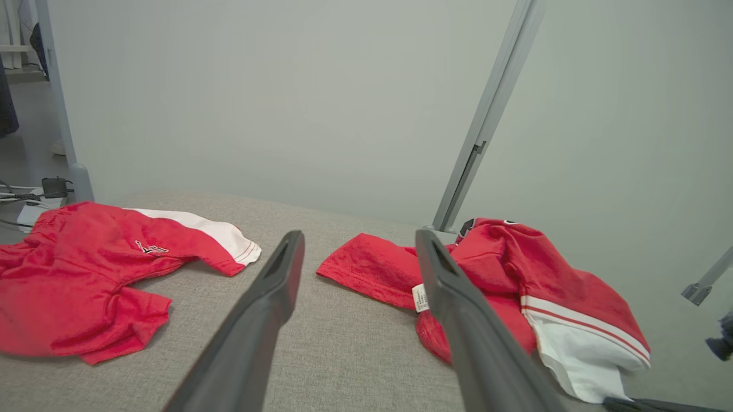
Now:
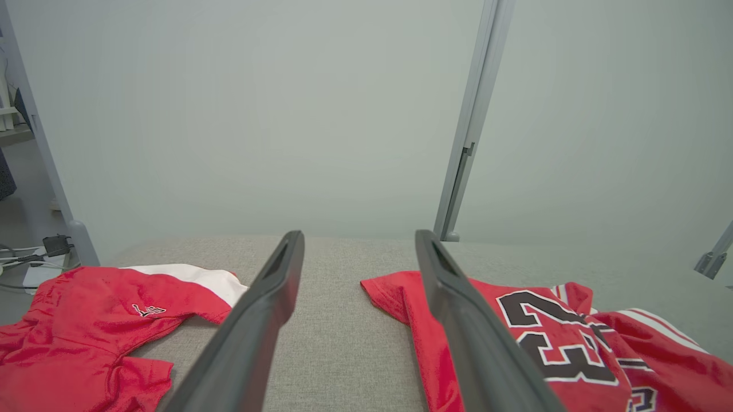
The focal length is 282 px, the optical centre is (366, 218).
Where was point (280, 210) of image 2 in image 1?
[285, 181]
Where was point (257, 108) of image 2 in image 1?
[276, 74]
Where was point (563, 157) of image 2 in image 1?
[569, 169]
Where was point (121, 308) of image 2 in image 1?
[125, 242]
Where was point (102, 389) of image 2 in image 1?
[100, 312]
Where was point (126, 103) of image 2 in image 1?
[145, 51]
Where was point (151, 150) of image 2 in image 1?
[164, 102]
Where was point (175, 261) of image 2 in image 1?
[179, 209]
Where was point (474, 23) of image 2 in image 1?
[504, 21]
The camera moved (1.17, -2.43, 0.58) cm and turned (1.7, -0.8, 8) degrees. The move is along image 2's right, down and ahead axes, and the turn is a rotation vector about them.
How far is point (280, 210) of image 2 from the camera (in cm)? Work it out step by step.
Same point in image 1: (285, 181)
Lens distortion: small
With the camera's turn undone = (285, 181) rotated by (-1.7, 0.8, -8) degrees = (286, 201)
Parallax in y = 201 - 210 = -9 px, too small to triangulate
Depth ~ 75.1 cm
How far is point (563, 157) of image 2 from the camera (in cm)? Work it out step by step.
Same point in image 1: (569, 169)
Lens distortion: small
With the camera's turn undone = (569, 169) rotated by (-1.7, 0.8, -8) degrees = (565, 149)
Parallax in y = 149 - 157 = -8 px, too small to triangulate
Depth ~ 75.9 cm
